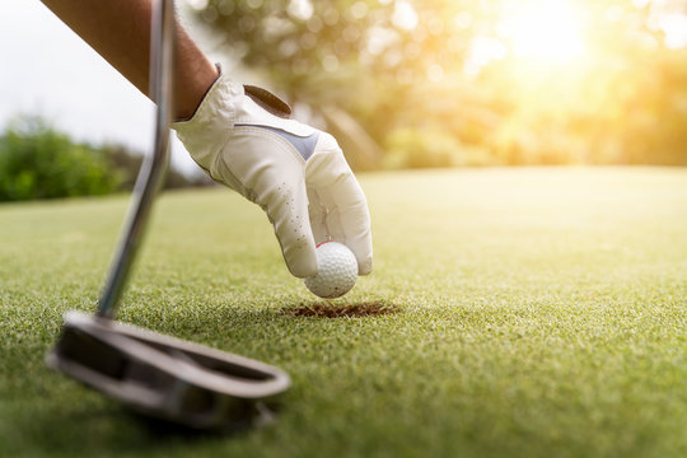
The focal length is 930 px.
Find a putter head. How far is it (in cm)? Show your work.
Position in the image: (167, 375)
Endpoints: (55, 345), (271, 403)
Span in the image = √((271 − 55)² + (403 − 345)²) = 224 px
Real span ≈ 11.5 cm
Depth = focal length × real span / span in the image = 930 × 11.5 / 224 = 47.7 cm
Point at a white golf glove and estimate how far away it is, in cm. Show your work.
Position in the image: (281, 172)
Endpoints: (205, 96), (370, 261)
Span in the image = √((370 − 205)² + (261 − 96)²) = 233 px
Real span ≈ 16.8 cm
Depth = focal length × real span / span in the image = 930 × 16.8 / 233 = 67.1 cm
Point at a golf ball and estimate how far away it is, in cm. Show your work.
Position in the image: (332, 271)
Endpoints: (325, 297), (341, 244)
Span in the image = √((341 − 325)² + (297 − 244)²) = 55 px
Real span ≈ 4.1 cm
Depth = focal length × real span / span in the image = 930 × 4.1 / 55 = 69.3 cm
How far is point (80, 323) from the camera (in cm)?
48.3
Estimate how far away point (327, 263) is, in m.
0.70
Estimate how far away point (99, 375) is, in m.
0.48
